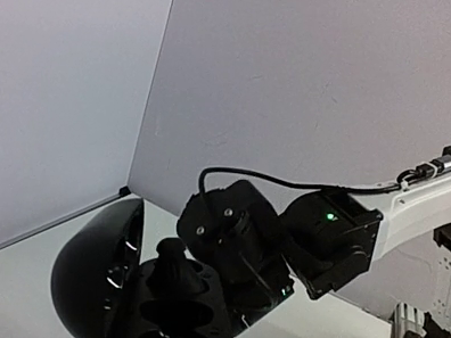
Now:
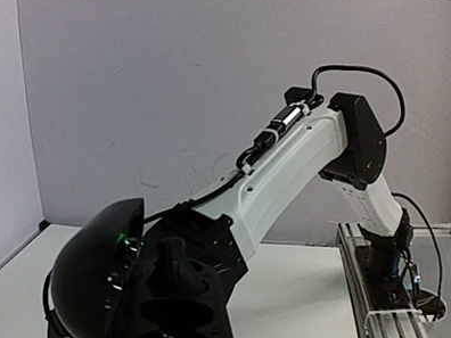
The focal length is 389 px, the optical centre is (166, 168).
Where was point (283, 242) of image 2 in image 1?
[343, 299]
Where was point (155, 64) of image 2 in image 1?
[295, 84]
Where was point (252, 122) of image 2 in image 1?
[364, 175]
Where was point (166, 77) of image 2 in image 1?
[301, 101]
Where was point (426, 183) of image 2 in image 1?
out of view
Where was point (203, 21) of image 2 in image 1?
[356, 61]
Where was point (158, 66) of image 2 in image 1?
[298, 87]
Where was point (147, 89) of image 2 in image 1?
[278, 105]
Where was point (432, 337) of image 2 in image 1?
out of view
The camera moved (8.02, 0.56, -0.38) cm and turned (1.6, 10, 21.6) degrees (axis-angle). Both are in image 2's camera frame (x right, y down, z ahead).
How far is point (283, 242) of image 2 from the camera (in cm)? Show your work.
Same point in image 1: (343, 299)
Lens distortion: too large to triangulate
Estimated depth ≈ 85.6 cm
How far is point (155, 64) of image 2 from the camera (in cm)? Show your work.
Same point in image 1: (295, 84)
Lens distortion: too large to triangulate
Estimated depth ≈ 80.9 cm
